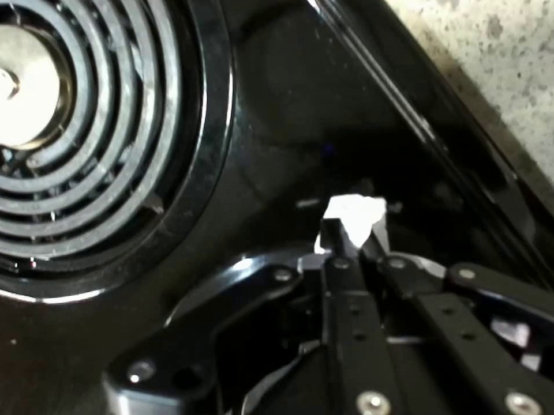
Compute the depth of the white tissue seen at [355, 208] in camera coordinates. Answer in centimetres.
16.4 cm
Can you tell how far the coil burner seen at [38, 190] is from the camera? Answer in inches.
8.9 in
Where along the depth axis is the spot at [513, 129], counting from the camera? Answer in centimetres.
23.2 cm
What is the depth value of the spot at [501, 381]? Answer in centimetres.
7.3 cm
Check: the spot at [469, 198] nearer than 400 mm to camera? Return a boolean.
true
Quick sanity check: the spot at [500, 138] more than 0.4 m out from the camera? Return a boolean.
false
